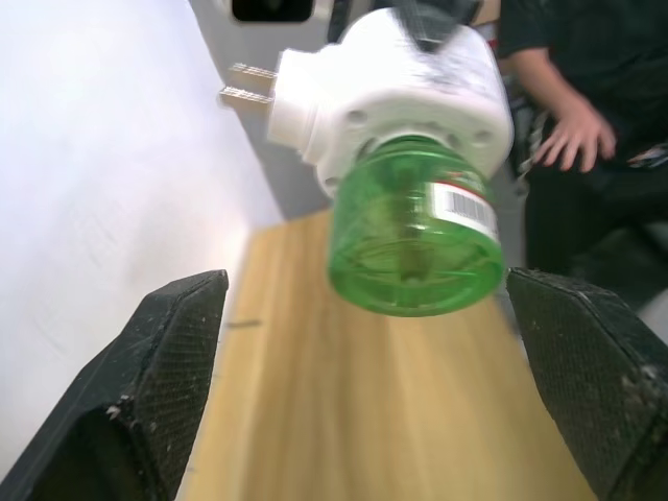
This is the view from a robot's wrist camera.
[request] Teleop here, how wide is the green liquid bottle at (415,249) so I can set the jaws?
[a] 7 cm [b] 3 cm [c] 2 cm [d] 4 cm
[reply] [d] 4 cm
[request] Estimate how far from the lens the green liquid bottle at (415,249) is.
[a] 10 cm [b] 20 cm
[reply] [a] 10 cm
